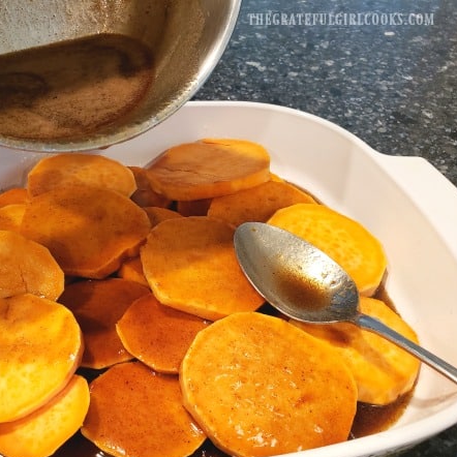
Find the depth of the orange sweet potato slice at (267,387). Report lengths in cm. Answer: 33.7 cm
